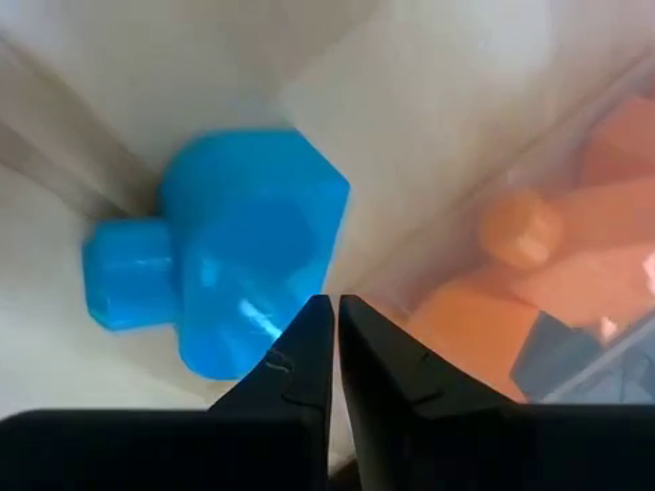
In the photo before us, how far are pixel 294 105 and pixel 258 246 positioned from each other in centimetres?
4.4

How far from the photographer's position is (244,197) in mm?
98

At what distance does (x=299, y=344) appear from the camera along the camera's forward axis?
0.255 ft

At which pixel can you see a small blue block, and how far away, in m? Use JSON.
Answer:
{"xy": [235, 246], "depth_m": 0.101}

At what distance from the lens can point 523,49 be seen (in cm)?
15.0

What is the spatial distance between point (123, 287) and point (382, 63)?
0.093 metres

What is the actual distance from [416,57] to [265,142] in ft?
0.178

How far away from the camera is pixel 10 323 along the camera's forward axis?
0.399 feet

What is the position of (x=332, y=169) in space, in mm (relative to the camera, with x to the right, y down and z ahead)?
(1, -19, 111)

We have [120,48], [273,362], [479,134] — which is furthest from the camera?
[479,134]

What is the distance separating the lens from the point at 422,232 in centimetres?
18.1

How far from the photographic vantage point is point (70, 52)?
9.0 cm

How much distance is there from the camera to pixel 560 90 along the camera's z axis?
17.1cm

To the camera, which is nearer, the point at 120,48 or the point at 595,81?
the point at 120,48

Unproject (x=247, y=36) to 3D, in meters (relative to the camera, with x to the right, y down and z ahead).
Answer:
(-0.019, -0.050, 0.106)

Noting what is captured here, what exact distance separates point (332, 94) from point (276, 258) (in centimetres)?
5.2

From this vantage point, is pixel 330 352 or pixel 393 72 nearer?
pixel 330 352

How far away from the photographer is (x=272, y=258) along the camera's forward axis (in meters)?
0.107
